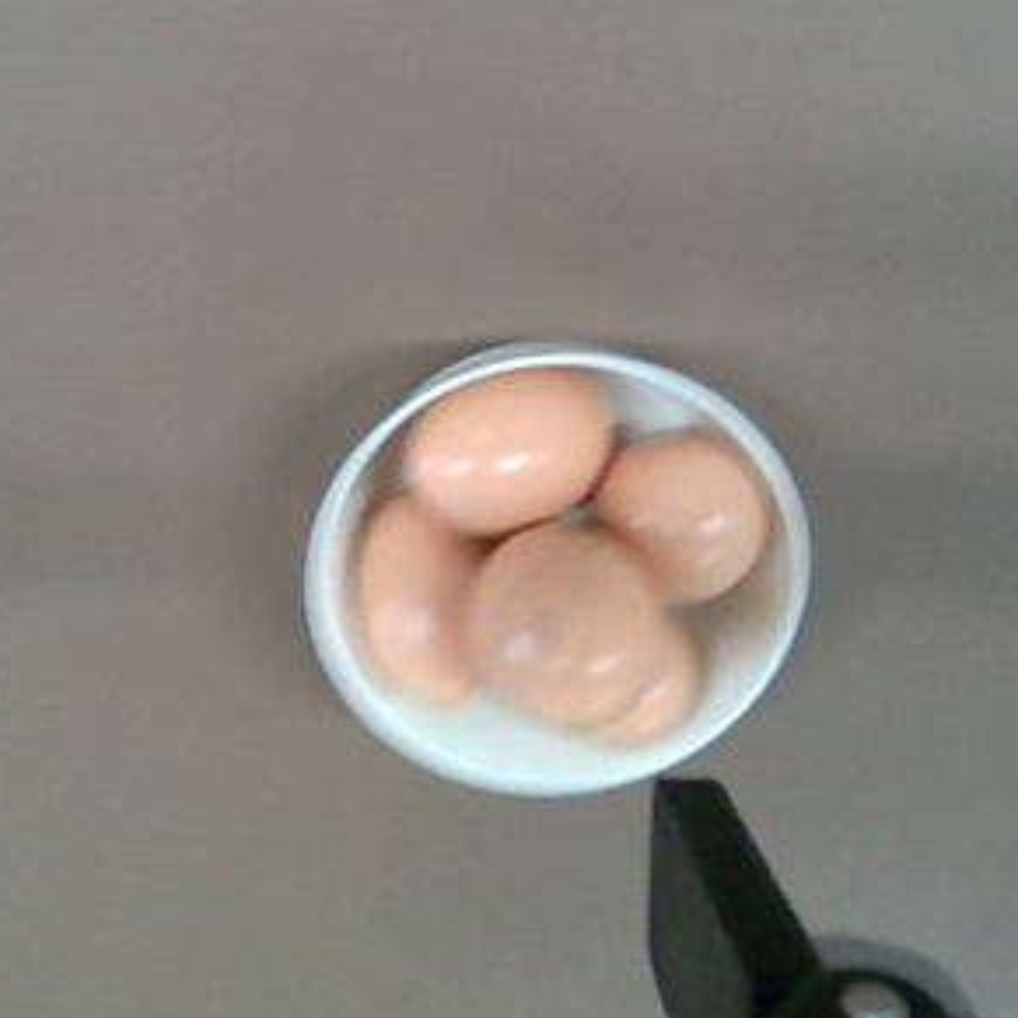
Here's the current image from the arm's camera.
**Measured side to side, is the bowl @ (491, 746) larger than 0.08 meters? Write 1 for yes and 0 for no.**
1

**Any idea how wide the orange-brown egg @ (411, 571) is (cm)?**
2.7 centimeters

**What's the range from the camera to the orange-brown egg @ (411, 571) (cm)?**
33.0 centimeters

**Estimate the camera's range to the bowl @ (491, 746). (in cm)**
34.2 centimeters

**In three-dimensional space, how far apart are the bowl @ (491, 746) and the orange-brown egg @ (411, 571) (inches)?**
2.1 inches

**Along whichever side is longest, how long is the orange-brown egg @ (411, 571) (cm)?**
4.6 centimeters

